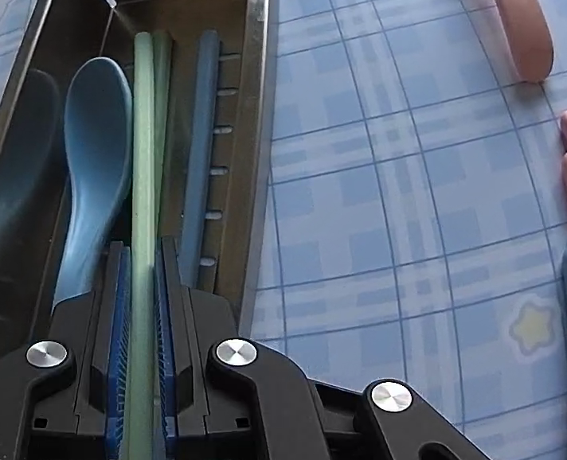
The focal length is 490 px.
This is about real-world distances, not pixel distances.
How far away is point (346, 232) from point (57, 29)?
134 mm

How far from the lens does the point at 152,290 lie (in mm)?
122

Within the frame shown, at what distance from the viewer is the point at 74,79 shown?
167 millimetres

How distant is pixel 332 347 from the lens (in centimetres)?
14.5

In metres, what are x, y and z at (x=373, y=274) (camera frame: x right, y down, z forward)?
(0.028, 0.014, 0.149)

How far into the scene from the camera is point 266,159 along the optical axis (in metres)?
0.15

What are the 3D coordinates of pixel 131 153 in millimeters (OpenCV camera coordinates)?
(-49, -25, 153)

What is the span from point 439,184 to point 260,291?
65 millimetres

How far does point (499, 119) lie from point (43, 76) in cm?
16.6

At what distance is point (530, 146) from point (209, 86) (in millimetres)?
118

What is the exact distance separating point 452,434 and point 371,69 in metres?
0.13

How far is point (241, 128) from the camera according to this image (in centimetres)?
12.6

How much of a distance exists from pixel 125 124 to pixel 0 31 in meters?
0.14

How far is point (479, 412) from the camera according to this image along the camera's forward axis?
130mm

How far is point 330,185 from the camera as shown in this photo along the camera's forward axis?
0.16m

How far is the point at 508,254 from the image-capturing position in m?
0.14

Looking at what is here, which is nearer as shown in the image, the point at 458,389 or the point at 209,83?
the point at 458,389

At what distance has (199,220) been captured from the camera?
161 mm

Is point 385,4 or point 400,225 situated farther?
point 385,4

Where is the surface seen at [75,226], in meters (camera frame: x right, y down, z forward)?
(-0.066, 0.000, 0.149)

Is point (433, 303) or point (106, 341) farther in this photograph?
point (433, 303)

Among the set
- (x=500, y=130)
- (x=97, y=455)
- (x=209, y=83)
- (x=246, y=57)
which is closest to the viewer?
(x=97, y=455)

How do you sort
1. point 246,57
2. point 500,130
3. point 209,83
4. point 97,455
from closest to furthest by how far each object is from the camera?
point 97,455, point 246,57, point 500,130, point 209,83
